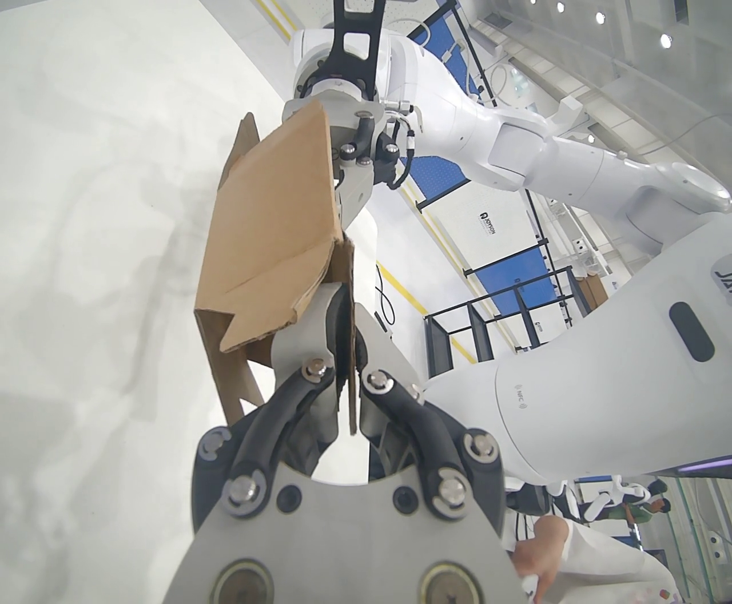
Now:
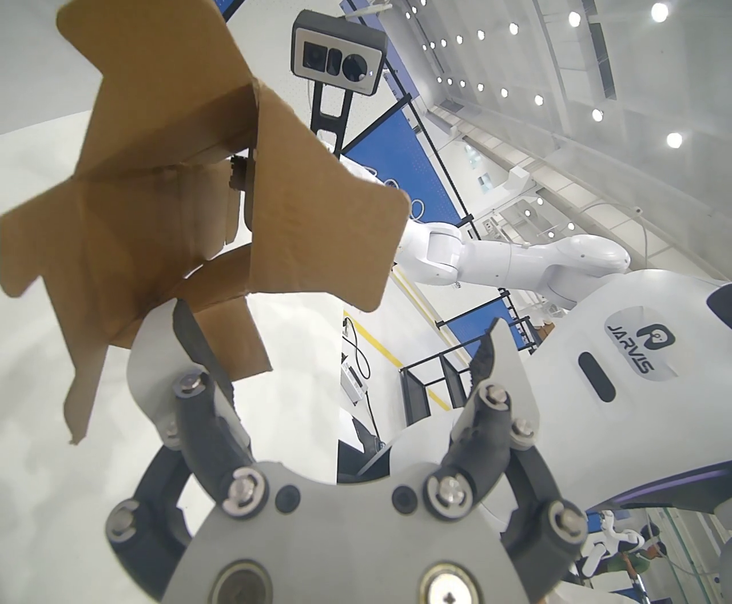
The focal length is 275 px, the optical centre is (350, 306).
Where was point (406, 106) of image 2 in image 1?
[449, 14]
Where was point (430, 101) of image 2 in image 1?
[473, 15]
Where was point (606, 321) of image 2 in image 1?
[714, 265]
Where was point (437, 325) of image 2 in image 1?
[464, 273]
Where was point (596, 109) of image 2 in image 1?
[664, 34]
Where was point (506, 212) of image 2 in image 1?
hidden
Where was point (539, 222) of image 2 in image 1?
hidden
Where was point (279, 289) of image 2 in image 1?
moved
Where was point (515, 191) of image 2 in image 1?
[565, 126]
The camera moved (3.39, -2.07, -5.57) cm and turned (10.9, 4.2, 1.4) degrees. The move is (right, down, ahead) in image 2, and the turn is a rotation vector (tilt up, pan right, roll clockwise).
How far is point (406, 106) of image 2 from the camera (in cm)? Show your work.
Match in image 1: (449, 14)
Lens distortion: too large to triangulate
Estimated depth ≈ 260.4 cm
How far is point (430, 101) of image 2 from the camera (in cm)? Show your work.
Match in image 1: (473, 15)
Lens distortion: too large to triangulate
Estimated depth ≈ 561.9 cm
